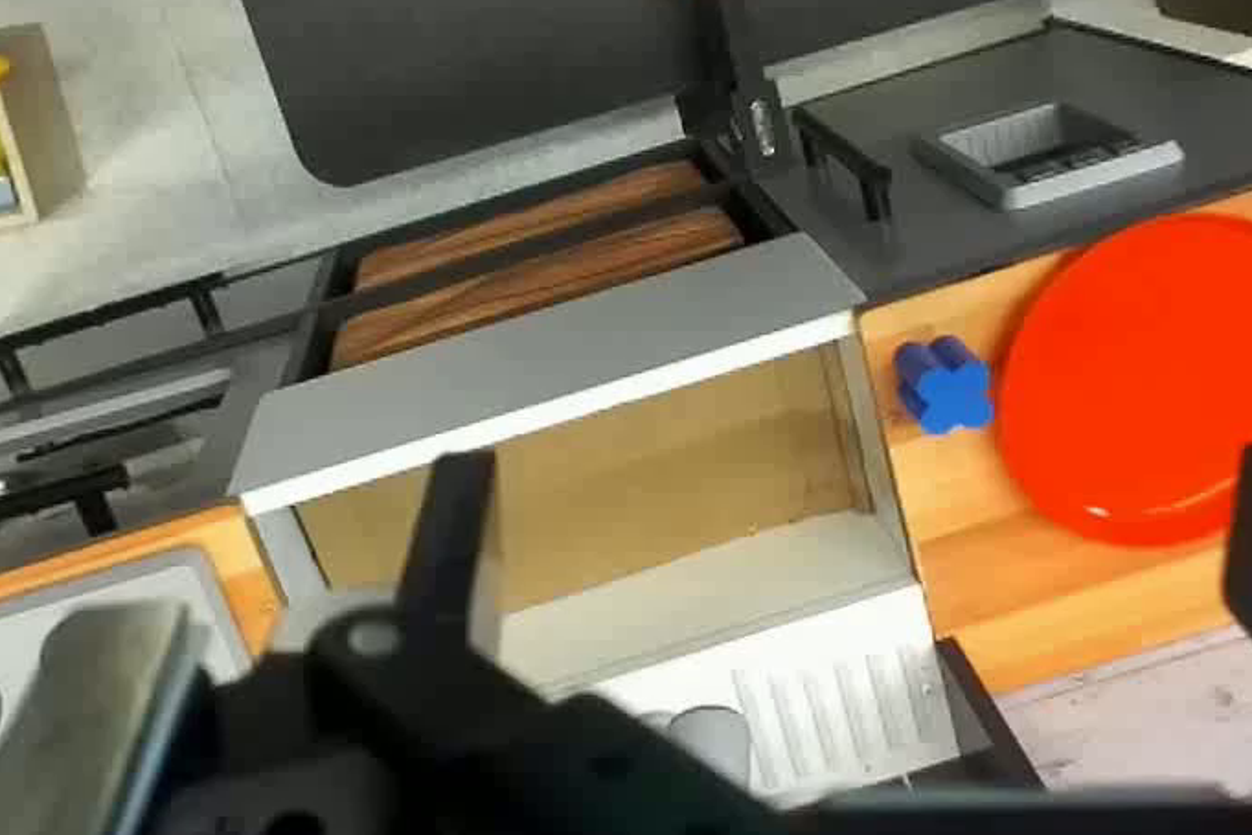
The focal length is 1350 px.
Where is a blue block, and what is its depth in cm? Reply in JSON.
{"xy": [940, 370], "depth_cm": 69.1}
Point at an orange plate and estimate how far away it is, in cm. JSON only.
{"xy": [1184, 348], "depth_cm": 71.1}
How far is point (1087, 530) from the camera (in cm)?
72.5
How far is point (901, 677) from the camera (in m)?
0.760
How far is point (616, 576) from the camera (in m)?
0.830
